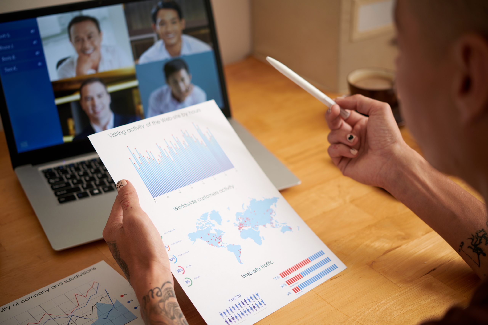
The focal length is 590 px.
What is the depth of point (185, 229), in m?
0.70
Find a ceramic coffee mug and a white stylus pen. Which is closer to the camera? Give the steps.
Ceramic coffee mug: at (376, 86), depth ≈ 102.2 cm
White stylus pen: at (306, 85), depth ≈ 80.5 cm
Compare the depths: 80.5 < 102.2
Closer: white stylus pen
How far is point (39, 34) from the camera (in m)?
0.87
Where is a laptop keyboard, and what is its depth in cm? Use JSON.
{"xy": [79, 180], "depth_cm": 84.8}
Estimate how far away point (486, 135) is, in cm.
53.0
